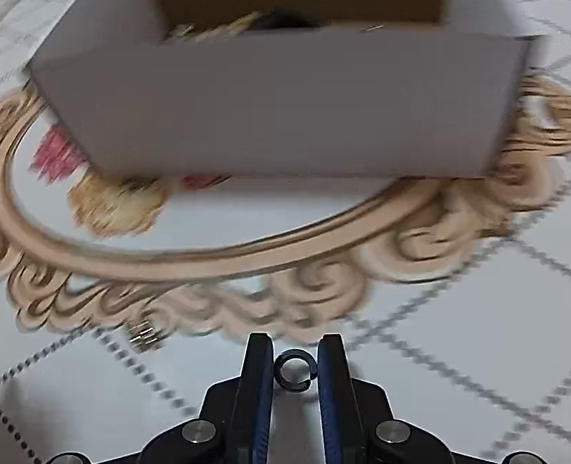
How much more depth does point 241,169 have than point 451,102, in metres? Answer in JSON.
Answer: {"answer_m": 0.044}
What's the range from the camera to point 352,458, in metres? Answer in JSON.
Answer: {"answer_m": 0.067}
what depth is point 100,342 at
Answer in metres. Answer in JSON.
Answer: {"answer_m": 0.149}
Let me know the depth of point 498,242. Answer in metres. Answer in JSON.
Answer: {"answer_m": 0.148}
Depth reading at point 267,107, in metres? Answer in JSON.
Answer: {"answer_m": 0.143}
